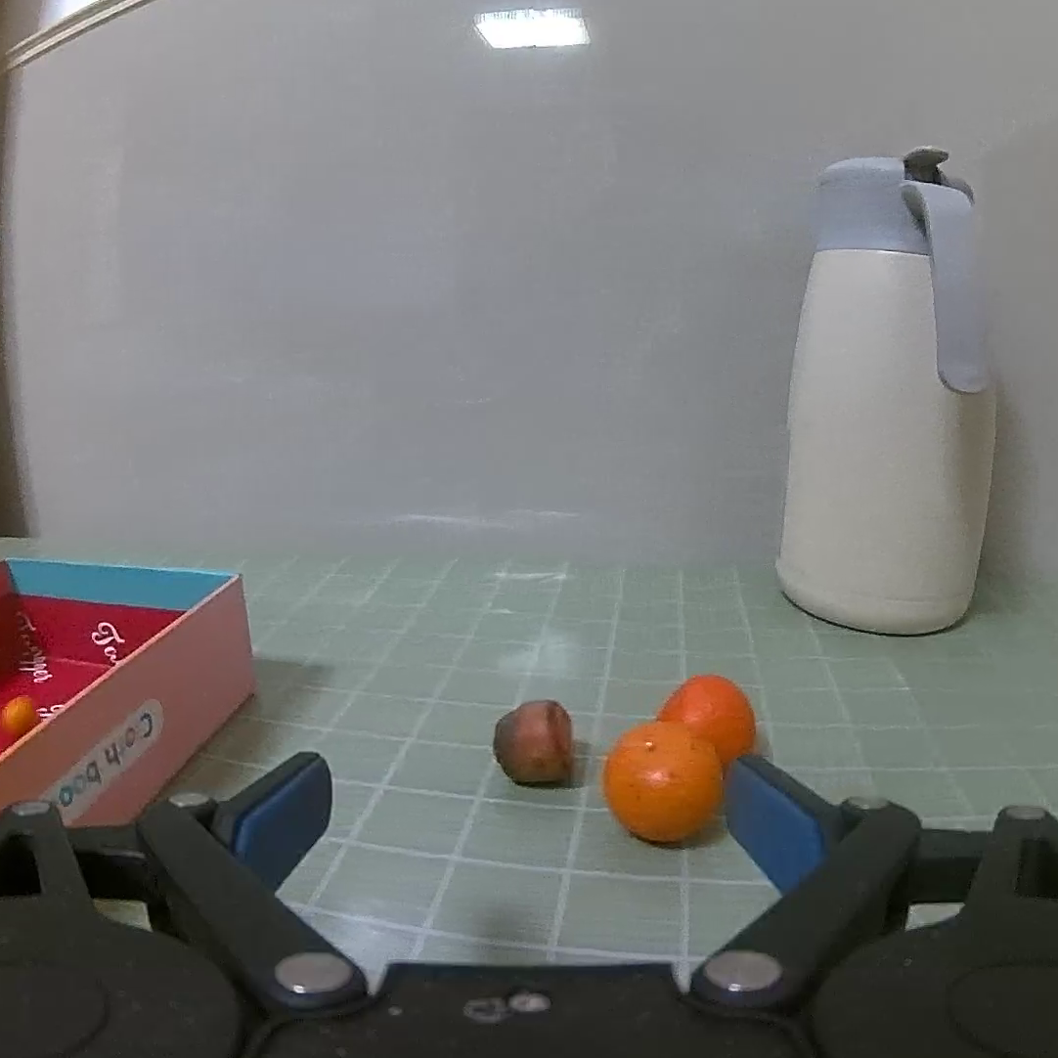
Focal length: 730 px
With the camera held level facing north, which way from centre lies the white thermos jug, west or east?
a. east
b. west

a.

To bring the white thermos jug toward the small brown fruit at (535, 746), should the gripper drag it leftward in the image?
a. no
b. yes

b.

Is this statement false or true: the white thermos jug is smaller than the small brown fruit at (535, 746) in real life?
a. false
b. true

a.

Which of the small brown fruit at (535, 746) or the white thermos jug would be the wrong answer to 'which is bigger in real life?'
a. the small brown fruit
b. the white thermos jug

a.

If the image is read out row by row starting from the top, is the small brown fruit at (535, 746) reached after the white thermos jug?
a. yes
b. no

a.

